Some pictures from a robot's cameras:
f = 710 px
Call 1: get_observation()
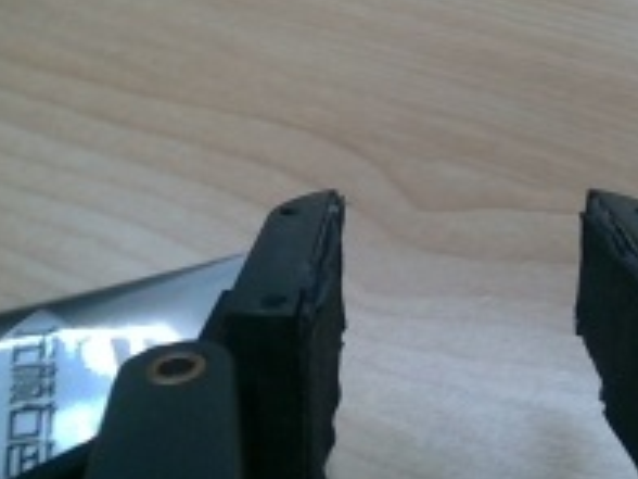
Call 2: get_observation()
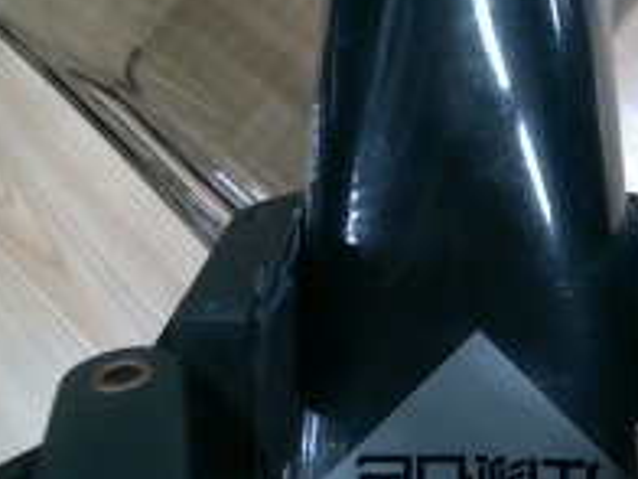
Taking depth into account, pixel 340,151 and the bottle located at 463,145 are 0.6 inches apart.
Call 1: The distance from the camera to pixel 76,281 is 7.4 inches.
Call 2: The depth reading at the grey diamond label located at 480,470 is 3.0 inches.
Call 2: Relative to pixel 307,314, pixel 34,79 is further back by 9.1 inches.
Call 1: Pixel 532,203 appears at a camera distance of 6.6 inches.
